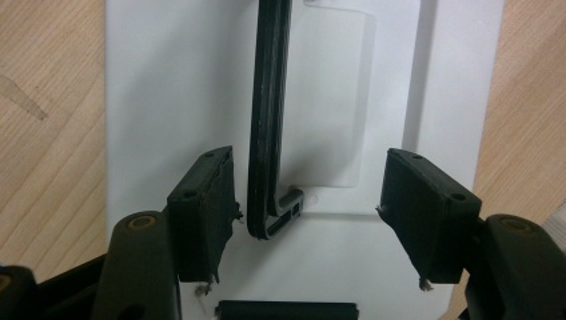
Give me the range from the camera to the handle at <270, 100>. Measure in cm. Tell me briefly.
Relative to the camera, the handle at <270, 100> sits at a depth of 8.9 cm.
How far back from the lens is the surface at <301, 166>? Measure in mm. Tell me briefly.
The surface at <301, 166> has a depth from the camera of 140 mm.
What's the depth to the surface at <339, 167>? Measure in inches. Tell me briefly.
From the viewpoint of this photo, the surface at <339, 167> is 5.6 in away.
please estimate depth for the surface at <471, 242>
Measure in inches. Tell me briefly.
The surface at <471, 242> is at a depth of 2.8 in.
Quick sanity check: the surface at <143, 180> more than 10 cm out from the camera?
Yes.
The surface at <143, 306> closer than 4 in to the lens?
Yes.
